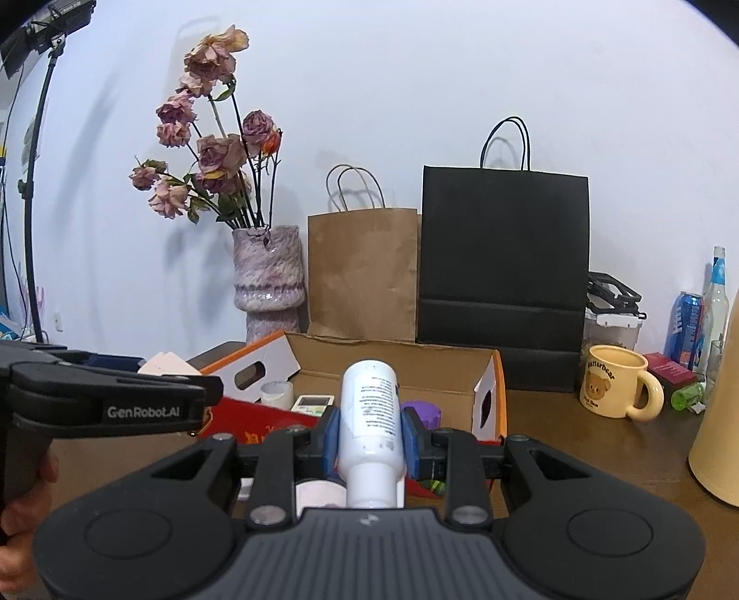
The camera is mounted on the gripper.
Estimate the distance between the camera and the spot at pixel (392, 426).
Answer: about 12.4 centimetres
in the picture how much farther away the spot at pixel (345, 62) is than the spot at pixel (353, 397)
Answer: about 38.3 centimetres
closer one? the spot at pixel (228, 469) / the spot at pixel (452, 99)
Answer: the spot at pixel (228, 469)
How far off is the spot at pixel (361, 224) from whoever took this picture?
Answer: about 55.4 centimetres
